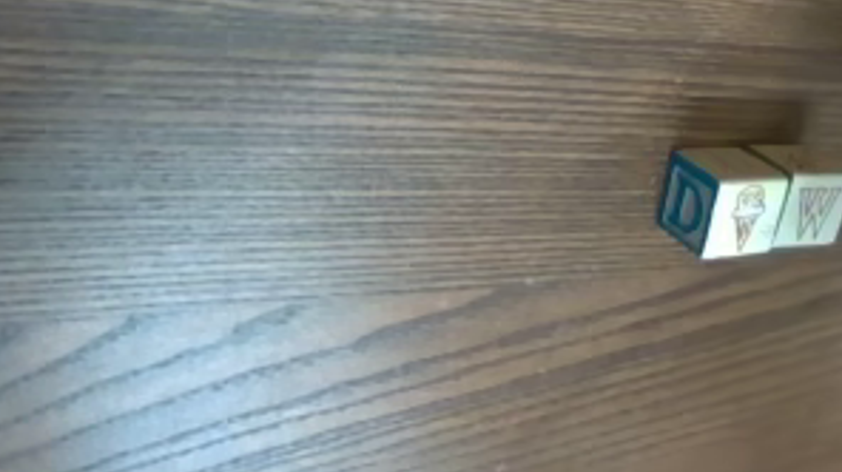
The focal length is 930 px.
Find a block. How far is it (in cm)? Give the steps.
Location: (723, 183)
Opposite edges: (661, 203), (780, 203)
Size in pixels = 780 - 661 = 119 px
True size ~ 4.1 cm
Distance from the camera = focal length * true size / size in pixels = 930 * 4.1 / 119 = 32.0 cm
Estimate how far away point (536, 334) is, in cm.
33.9
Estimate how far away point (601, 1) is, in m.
0.292
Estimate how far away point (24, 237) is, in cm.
24.7
